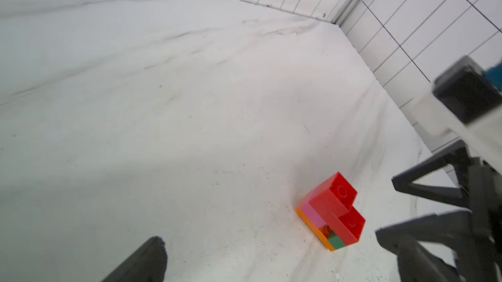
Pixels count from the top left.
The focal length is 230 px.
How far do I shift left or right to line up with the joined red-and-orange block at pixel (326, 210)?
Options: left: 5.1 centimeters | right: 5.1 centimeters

right: 5.1 centimeters

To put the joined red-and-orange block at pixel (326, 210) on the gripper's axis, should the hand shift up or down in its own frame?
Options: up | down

down

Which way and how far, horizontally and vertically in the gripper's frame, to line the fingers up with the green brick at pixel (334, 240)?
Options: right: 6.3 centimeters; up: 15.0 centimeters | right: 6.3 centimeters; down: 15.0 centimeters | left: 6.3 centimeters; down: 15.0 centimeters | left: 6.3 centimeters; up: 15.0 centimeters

right: 6.3 centimeters; down: 15.0 centimeters

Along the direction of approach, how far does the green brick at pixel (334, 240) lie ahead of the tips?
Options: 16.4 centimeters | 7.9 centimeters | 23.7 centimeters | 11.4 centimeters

11.4 centimeters

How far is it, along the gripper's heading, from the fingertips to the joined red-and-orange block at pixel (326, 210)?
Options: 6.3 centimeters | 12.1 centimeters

12.1 centimeters

